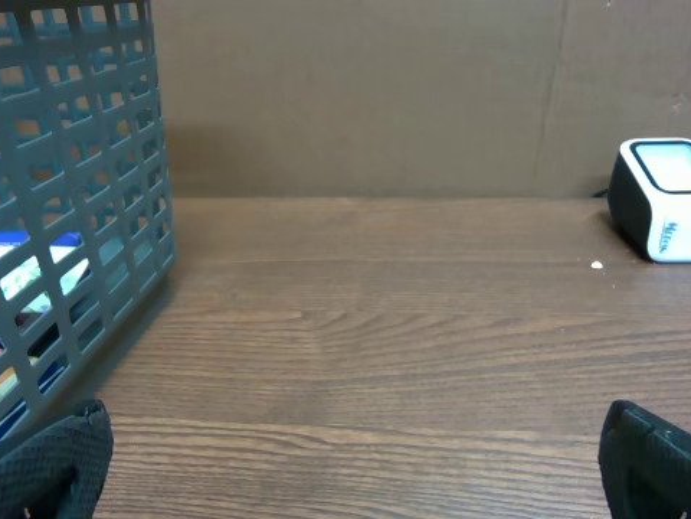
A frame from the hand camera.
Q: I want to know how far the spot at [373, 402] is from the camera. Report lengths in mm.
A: 319
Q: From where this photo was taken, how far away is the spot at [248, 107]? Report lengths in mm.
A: 591
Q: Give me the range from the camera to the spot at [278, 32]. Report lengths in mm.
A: 542
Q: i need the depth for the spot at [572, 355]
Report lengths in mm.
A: 350
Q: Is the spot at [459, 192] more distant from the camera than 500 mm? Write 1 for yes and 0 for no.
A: 1
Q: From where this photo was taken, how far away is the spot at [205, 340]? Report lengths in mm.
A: 382
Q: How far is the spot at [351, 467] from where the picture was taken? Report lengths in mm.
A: 276
